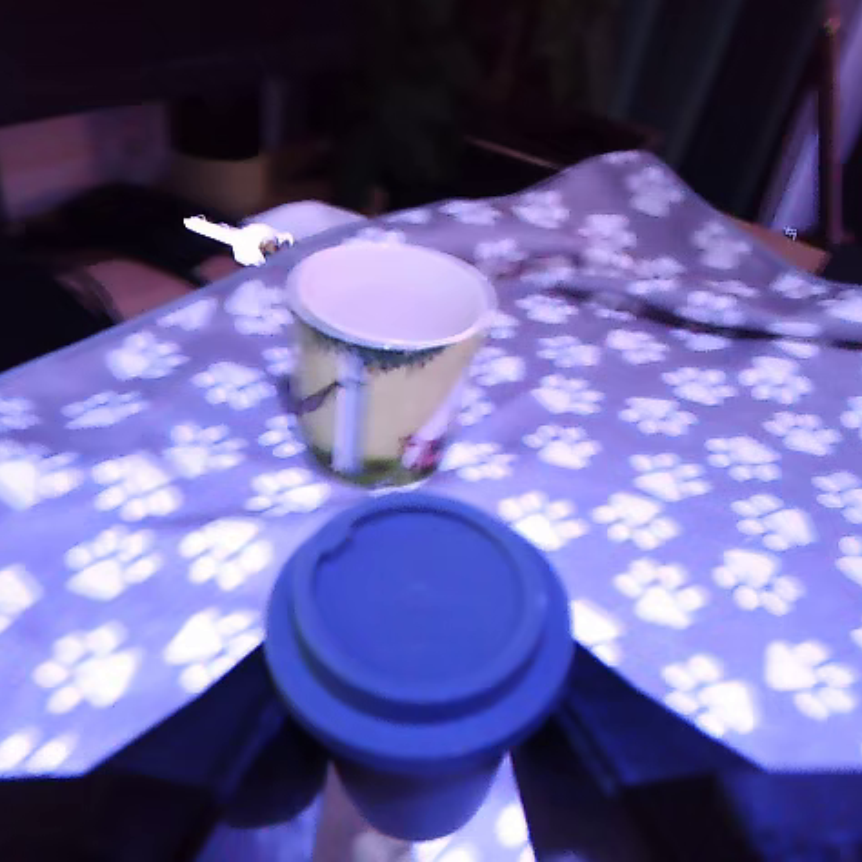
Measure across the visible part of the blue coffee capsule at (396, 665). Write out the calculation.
Physical size ≈ 3.3 cm
Opposite edges: (333, 753), (500, 523)
Apparent size = √((500 − 333)² + (753 − 523)²) = 284 px
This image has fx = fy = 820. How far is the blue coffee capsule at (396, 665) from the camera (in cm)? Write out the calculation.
Distance = focal length × physical size ÷ apparent size = 820 × 3.3 ÷ 284 = 9.5 cm
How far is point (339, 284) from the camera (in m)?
0.365
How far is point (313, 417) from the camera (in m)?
0.344
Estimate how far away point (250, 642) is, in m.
0.287
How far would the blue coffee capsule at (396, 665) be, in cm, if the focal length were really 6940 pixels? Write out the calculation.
Distance = focal length × physical size ÷ apparent size = 6940 × 3.3 ÷ 284 = 80.6 cm
